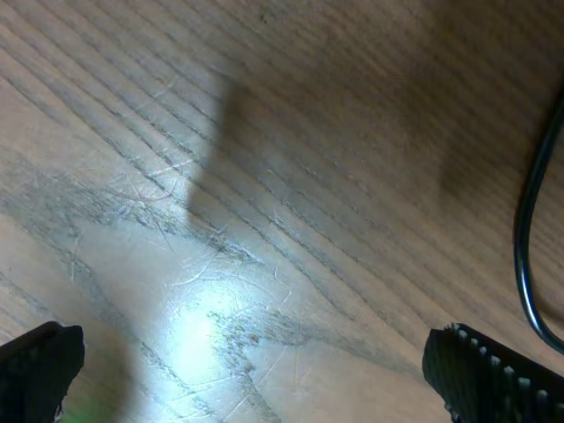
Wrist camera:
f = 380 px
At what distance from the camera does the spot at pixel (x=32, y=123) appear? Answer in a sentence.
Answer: The distance between the lens and the spot at pixel (x=32, y=123) is 13.2 centimeters.
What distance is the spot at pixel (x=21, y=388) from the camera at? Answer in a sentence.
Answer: The spot at pixel (x=21, y=388) is at a depth of 7.2 centimeters.
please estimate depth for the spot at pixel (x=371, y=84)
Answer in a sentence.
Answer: Seen from the camera, the spot at pixel (x=371, y=84) lies at a depth of 12.3 centimeters.
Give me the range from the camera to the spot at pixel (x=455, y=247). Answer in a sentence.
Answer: The spot at pixel (x=455, y=247) lies at roughly 13.9 centimeters from the camera.
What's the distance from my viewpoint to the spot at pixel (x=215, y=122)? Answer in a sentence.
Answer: The spot at pixel (x=215, y=122) has a depth from the camera of 12.9 centimeters.
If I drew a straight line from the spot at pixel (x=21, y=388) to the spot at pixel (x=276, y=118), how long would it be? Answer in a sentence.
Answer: The distance separating the spot at pixel (x=21, y=388) and the spot at pixel (x=276, y=118) is roughly 10.0 centimeters.
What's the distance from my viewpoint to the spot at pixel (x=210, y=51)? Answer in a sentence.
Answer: The camera sees the spot at pixel (x=210, y=51) at a depth of 12.2 centimeters.
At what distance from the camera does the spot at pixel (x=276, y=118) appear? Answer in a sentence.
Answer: The spot at pixel (x=276, y=118) sits 12.8 centimeters from the camera.
